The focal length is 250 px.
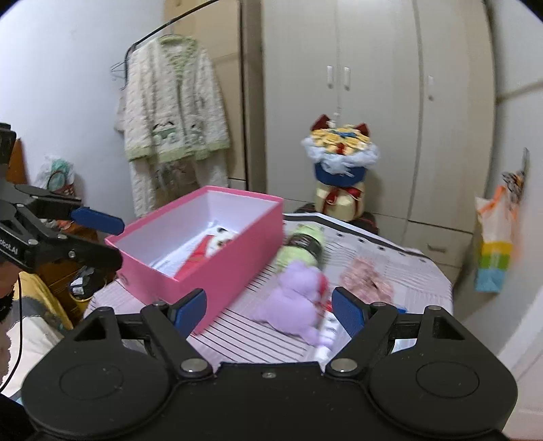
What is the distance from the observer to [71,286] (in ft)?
3.12

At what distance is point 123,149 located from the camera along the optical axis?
57.37 inches

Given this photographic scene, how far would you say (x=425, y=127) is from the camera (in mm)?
815

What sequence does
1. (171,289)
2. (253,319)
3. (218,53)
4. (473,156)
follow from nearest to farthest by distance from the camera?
(171,289)
(253,319)
(473,156)
(218,53)

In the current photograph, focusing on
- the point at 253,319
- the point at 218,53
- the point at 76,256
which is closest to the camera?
the point at 76,256

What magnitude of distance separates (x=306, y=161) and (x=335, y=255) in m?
0.72

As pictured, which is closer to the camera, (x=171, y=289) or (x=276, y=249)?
(x=171, y=289)

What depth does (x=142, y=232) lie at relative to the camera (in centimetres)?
44.3

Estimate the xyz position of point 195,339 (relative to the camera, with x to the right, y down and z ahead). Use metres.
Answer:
(-0.106, 0.151, 0.334)

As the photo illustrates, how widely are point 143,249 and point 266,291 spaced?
25.3 centimetres

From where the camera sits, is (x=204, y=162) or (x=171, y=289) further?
(x=204, y=162)

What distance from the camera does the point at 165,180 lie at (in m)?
1.65

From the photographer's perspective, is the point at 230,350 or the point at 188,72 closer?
the point at 230,350

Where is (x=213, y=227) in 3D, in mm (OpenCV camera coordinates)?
(-136, -19, 621)

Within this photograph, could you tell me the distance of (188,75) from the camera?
1.03 m

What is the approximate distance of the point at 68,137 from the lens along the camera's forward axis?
108.8 centimetres

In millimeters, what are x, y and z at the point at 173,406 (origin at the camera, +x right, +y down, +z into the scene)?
(-20, 37, 42)

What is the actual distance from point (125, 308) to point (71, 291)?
0.93 m

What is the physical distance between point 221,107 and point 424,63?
100.9cm

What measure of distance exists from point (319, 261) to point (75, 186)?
1.56 m

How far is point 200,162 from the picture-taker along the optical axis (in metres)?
1.36

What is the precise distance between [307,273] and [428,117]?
0.92 m

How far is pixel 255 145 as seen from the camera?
4.463 feet
